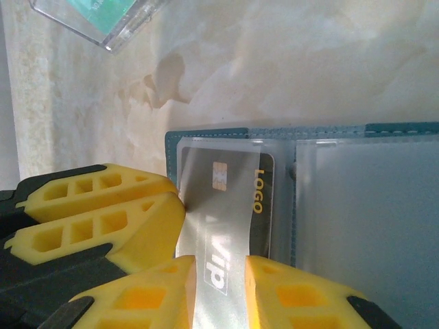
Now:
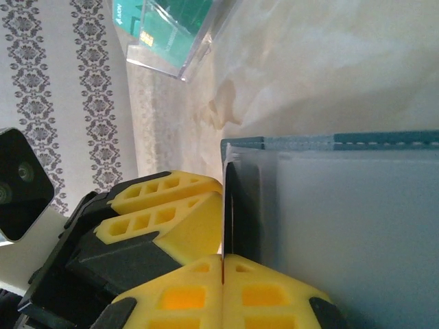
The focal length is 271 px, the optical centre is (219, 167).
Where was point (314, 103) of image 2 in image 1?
[286, 83]
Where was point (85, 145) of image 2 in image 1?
out of view
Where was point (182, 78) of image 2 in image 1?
[107, 46]
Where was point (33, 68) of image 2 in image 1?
out of view
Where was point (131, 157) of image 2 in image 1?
[7, 141]
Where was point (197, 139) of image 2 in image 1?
[122, 119]
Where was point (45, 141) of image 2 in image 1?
out of view
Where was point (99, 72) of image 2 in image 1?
out of view
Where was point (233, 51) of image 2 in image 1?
[185, 22]
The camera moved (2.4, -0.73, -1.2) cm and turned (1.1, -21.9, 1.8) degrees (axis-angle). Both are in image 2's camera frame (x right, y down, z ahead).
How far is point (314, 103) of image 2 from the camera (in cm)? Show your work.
Same point in image 1: (286, 83)
Lens distortion: small
Corrected for the turn = (286, 83) rotated by (-1.1, 21.9, -1.8) degrees = (410, 69)
Parallax in x = 410 - 314 = 96 px
Pixels from centre = 410 - 219 = 191 px
Depth = (focal length * move right - pixels from centre * move ahead) / parallax = (271 * 2.4 - 191 * (-1.2)) / 96 = (650.4 - (-229.2)) / 96 = 879.6 / 96 = 9.2 cm
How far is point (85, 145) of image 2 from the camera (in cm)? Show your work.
Same point in image 1: out of view, so can't triangulate
Depth by eye ~ 65.2 cm
